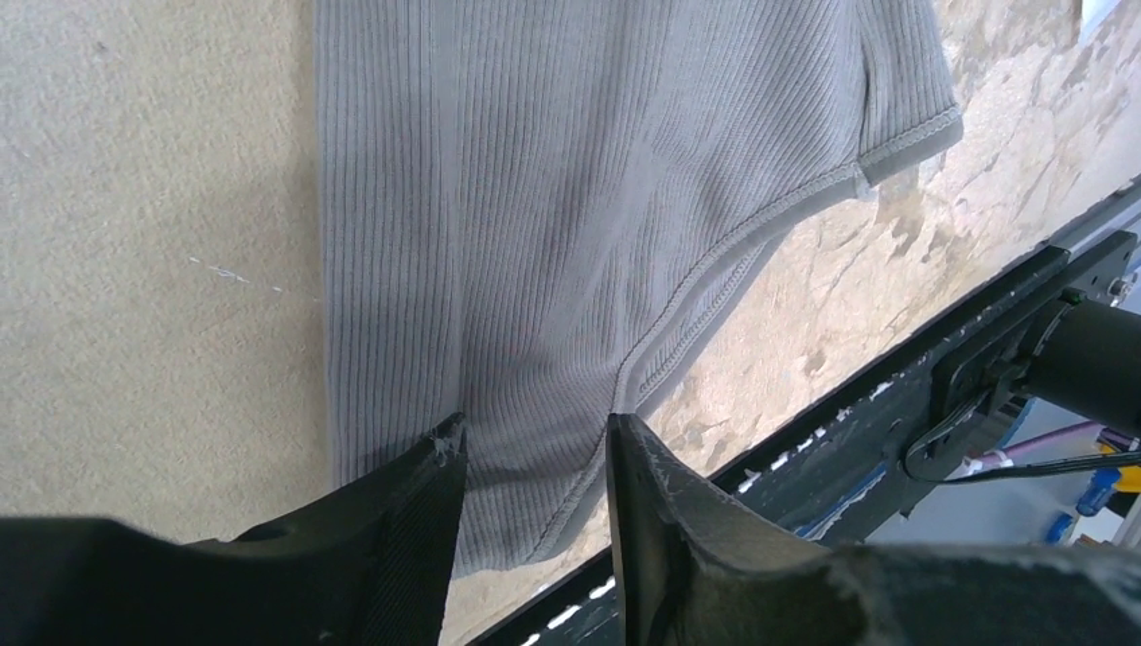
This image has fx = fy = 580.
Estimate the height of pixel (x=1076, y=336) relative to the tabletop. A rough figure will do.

~3 cm.

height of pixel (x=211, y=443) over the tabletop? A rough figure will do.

~0 cm.

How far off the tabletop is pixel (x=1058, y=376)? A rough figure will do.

~3 cm.

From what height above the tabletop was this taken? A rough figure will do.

~12 cm.

